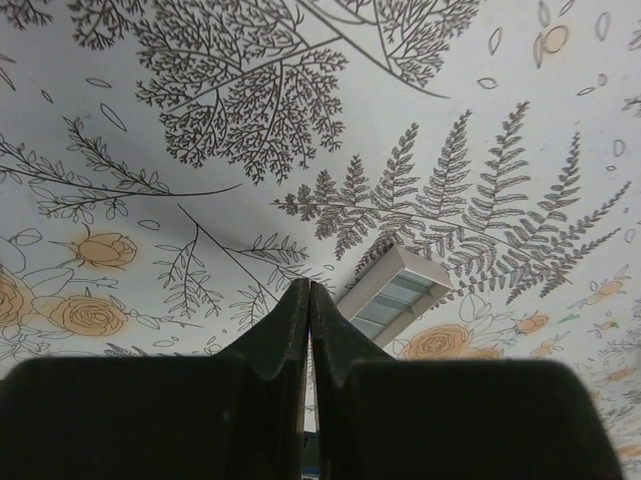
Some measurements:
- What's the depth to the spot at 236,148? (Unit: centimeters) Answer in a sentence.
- The spot at 236,148 has a depth from the camera of 12.3 cm.
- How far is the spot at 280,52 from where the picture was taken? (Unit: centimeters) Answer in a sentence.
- The spot at 280,52 appears at a camera distance of 10.6 cm.
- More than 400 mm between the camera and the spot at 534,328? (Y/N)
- N
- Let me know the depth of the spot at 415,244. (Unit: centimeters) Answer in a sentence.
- The spot at 415,244 sits 16.4 cm from the camera.
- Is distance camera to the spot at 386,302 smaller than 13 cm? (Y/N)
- N
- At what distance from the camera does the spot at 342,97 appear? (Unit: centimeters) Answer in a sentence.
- The camera is separated from the spot at 342,97 by 11.7 cm.
